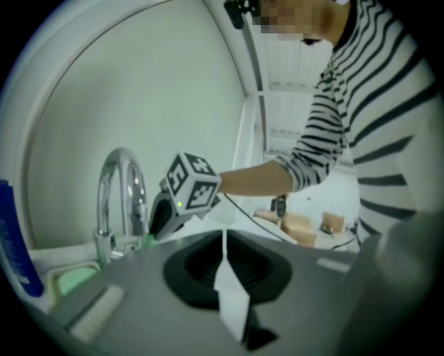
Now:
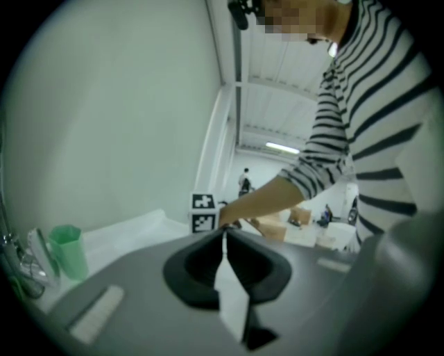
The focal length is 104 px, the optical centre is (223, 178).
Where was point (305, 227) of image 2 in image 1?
[337, 235]
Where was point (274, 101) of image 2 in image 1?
[297, 104]
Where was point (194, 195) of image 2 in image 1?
moved
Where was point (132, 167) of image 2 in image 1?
hidden
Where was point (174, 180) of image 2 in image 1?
hidden
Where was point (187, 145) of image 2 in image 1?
[221, 157]
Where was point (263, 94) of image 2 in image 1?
[286, 99]
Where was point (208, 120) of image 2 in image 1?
[237, 132]
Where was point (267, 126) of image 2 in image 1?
[293, 130]
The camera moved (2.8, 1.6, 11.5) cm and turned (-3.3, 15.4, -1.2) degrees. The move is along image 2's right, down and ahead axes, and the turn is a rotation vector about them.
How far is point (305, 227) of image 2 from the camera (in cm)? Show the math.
In image 1: (337, 235)
Lens distortion: too large to triangulate
Estimated depth ~ 324.2 cm
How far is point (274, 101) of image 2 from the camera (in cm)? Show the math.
In image 1: (297, 104)
Lens distortion: too large to triangulate
Estimated depth ~ 171.9 cm
